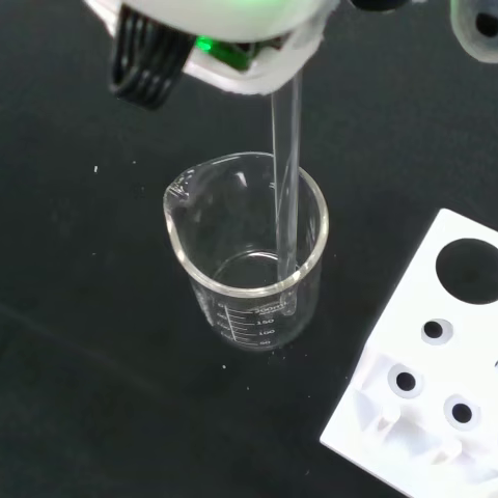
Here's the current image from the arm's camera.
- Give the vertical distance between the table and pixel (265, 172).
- 0.086m
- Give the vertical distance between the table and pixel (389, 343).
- 0.085m
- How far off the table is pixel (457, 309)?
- 0.084m
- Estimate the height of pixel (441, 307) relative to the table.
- 0.084m
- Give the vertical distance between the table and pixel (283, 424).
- 0.000m
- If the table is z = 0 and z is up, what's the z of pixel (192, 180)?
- 0.091m
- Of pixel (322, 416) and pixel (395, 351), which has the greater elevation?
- pixel (395, 351)
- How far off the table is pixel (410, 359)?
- 0.084m
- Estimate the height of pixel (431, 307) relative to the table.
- 0.084m
